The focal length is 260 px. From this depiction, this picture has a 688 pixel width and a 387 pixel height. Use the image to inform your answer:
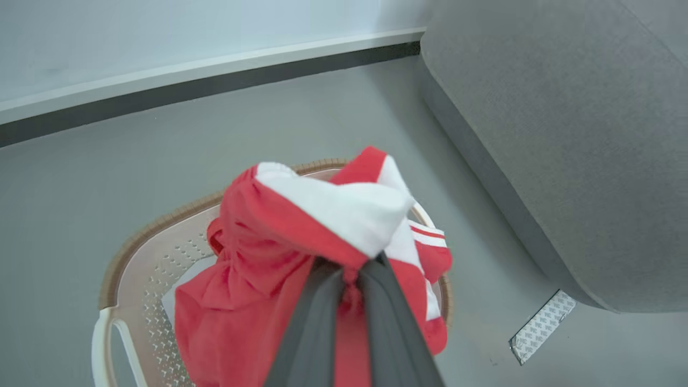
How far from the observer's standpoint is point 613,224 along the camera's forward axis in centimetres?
30.9

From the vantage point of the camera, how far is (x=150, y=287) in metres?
0.254

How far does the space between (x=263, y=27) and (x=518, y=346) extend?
67.2cm

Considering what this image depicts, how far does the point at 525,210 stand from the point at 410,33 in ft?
1.452

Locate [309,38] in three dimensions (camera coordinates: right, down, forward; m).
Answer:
(-0.063, -0.304, 0.473)

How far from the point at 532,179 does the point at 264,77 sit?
488 mm

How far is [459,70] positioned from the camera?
41.7 centimetres

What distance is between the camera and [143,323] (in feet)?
0.749

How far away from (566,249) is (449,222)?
0.579ft

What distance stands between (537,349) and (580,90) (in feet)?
1.344

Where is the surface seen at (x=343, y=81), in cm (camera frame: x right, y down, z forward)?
(-0.2, -26.5, 56.2)

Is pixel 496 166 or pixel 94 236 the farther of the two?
pixel 496 166

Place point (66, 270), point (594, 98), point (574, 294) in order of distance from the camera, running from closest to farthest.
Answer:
point (594, 98), point (66, 270), point (574, 294)

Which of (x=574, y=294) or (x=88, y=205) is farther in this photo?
(x=574, y=294)

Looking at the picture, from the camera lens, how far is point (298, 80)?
0.533 metres

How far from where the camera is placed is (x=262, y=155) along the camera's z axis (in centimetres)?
45.1

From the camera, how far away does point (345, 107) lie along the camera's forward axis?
537 mm

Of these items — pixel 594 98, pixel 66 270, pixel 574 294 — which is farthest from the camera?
pixel 574 294

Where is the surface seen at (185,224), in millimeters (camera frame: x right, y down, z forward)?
(-158, 19, 257)

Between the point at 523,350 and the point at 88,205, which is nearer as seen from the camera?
the point at 88,205

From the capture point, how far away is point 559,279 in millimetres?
415

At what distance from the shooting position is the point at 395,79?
603 mm

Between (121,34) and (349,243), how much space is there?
45.4 cm
